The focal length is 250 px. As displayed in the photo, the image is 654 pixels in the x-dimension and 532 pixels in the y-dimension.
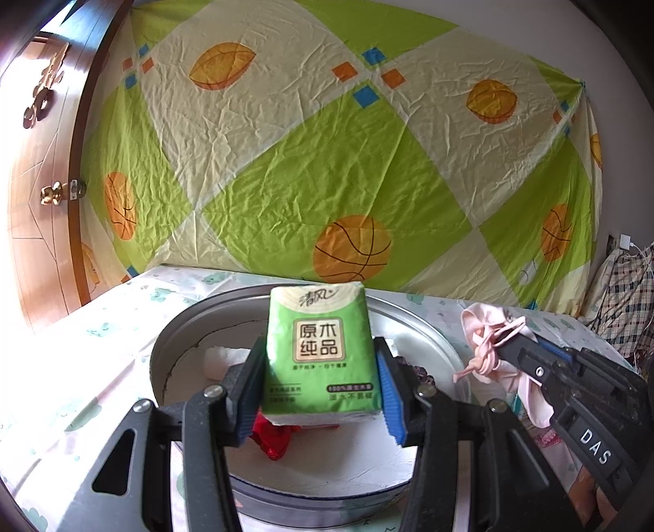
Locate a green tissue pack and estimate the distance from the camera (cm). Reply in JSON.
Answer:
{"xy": [321, 351], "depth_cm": 10.3}

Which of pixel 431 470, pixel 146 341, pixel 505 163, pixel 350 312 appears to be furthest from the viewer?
pixel 505 163

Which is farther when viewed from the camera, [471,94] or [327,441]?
[471,94]

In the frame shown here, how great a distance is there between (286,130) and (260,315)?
0.319 meters

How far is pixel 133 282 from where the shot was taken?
0.407 m

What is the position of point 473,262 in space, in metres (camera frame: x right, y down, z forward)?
(0.340, -0.039, 0.477)

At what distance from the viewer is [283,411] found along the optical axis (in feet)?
0.289

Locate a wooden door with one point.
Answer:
(36, 204)

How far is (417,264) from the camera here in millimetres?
481

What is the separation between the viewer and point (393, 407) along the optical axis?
7.8 cm

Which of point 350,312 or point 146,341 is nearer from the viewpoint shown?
point 350,312

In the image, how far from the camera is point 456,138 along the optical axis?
1.207 ft

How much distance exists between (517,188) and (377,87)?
357mm

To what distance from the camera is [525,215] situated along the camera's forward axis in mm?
421

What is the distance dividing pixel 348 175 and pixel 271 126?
169 mm

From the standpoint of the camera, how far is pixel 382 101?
1.169ft

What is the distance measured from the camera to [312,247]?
46.6 centimetres

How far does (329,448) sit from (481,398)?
19.0 centimetres

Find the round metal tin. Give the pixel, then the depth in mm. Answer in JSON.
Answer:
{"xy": [163, 364], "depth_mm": 181}

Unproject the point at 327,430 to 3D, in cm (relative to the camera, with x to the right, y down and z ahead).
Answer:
(0.6, 12.5, 18.0)

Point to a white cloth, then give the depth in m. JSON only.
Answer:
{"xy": [222, 358], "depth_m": 0.209}
